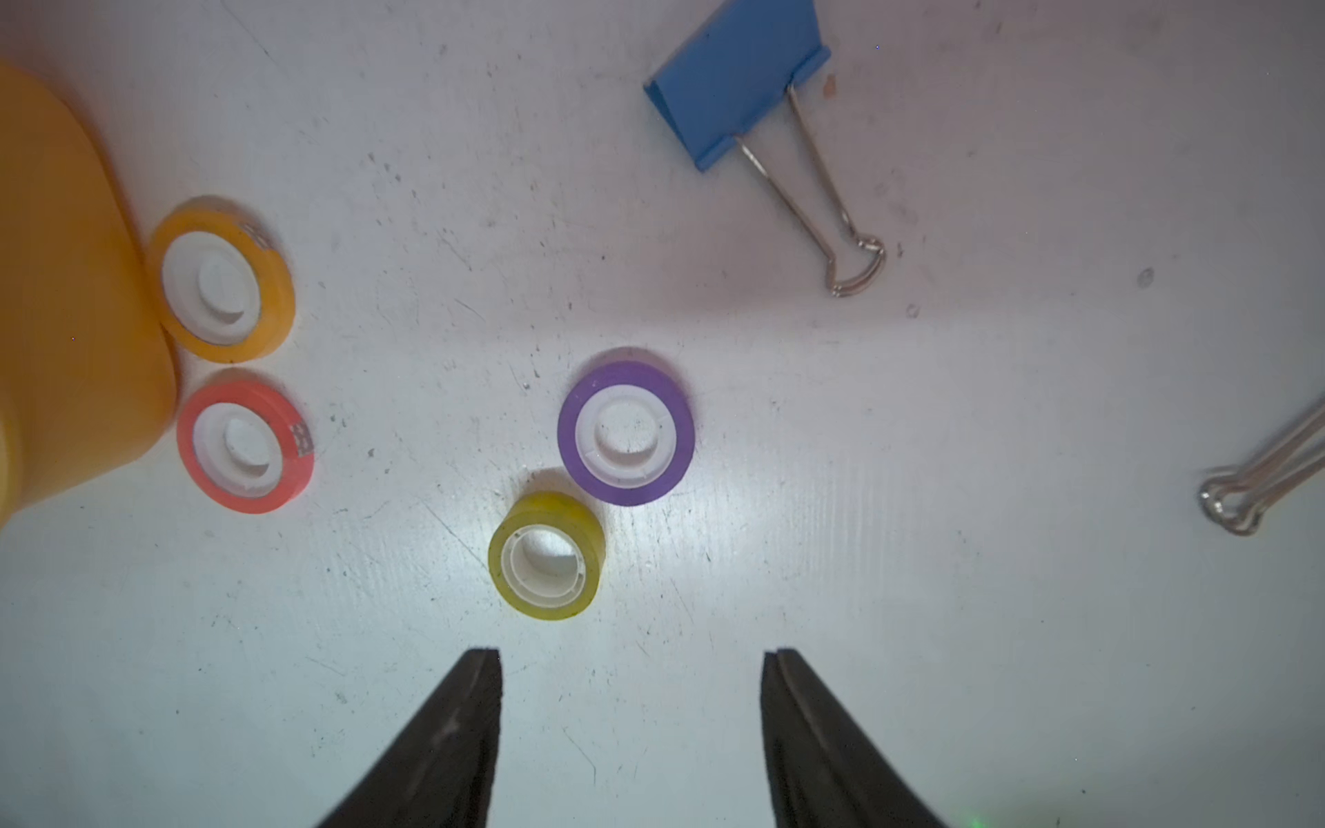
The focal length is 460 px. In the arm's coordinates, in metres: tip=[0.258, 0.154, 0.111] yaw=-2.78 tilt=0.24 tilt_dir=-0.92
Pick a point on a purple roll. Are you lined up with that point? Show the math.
Purple roll: pixel (628, 478)
Where the gripper would land: (666, 486)
Offset right in the picture ≈ -0.015 m
Offset up in the picture ≈ 0.002 m
Picture right, in the arm's axes = (cos(yaw), sin(yaw)) = (cos(-2.78), sin(-2.78)) = (-0.935, -0.354)
Picture up, in the arm's axes = (-sin(yaw), cos(yaw)) = (0.354, -0.935)
Move = offset right · picture right + offset up · picture up = -0.015 · (-0.935, -0.354) + 0.002 · (0.354, -0.935) = (0.015, 0.003) m
New position = tip + move = (0.258, 0.154) + (0.015, 0.003) = (0.273, 0.157) m
Distance to move = √(0.015² + 0.003²) = 0.015 m
Lined up (within 0.02 m)? 0.015 < 0.02, so yes
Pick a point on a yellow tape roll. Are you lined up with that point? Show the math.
Yellow tape roll: pixel (549, 547)
Where the gripper would land: (666, 486)
Offset right in the picture ≈ -0.051 m
Offset up in the picture ≈ -0.031 m
Picture right, in the arm's axes = (cos(yaw), sin(yaw)) = (cos(-2.78), sin(-2.78)) = (-0.935, -0.354)
Picture up, in the arm's axes = (-sin(yaw), cos(yaw)) = (0.354, -0.935)
Move = offset right · picture right + offset up · picture up = -0.051 · (-0.935, -0.354) + (-0.031) · (0.354, -0.935) = (0.037, 0.047) m
New position = tip + move = (0.258, 0.154) + (0.037, 0.047) = (0.295, 0.201) m
Distance to move = √(0.037² + 0.047²) = 0.060 m
Lined up (within 0.02 m)? 0.060 ≥ 0.02, so no
